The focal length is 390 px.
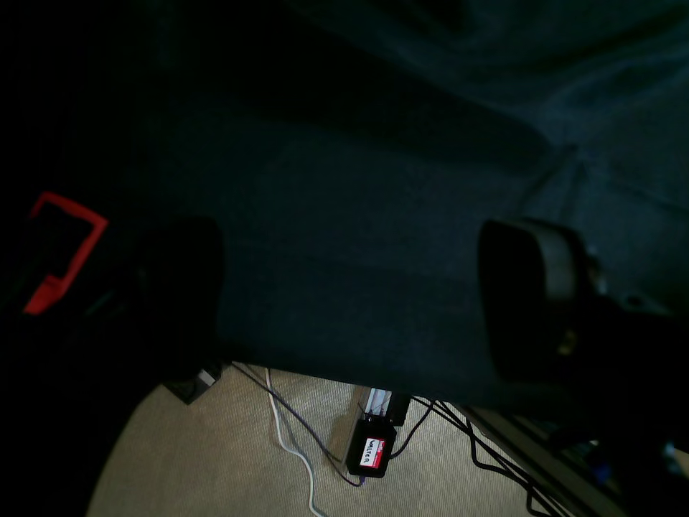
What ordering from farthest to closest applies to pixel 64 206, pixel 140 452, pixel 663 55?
pixel 140 452
pixel 663 55
pixel 64 206

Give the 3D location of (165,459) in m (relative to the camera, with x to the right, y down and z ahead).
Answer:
(-0.398, 0.448, 0.874)

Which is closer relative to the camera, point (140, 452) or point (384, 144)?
point (384, 144)

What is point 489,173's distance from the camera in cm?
24.5

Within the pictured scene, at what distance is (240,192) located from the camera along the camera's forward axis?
21.7 cm

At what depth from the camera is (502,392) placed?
26.4 cm

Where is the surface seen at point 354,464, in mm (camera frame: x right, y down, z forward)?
(25, 492, 923)

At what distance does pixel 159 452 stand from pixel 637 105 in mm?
1015

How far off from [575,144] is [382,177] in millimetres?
137

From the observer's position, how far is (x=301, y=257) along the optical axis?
22.8cm

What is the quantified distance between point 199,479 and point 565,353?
40.15 inches

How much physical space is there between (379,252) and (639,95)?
0.707 feet

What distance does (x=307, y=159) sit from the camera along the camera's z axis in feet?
0.73

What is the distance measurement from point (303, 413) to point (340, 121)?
83.7 cm

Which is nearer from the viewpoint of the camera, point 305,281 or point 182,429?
point 305,281

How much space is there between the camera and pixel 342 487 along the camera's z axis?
96.7 centimetres

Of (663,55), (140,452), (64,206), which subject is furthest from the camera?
(140,452)

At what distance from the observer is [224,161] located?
0.21 meters

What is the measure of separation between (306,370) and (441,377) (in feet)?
0.29

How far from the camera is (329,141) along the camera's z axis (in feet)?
0.73

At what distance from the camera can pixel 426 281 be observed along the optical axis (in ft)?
0.80

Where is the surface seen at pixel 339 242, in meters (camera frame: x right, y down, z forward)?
(-0.003, -0.010, 0.231)

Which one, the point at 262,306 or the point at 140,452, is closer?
the point at 262,306
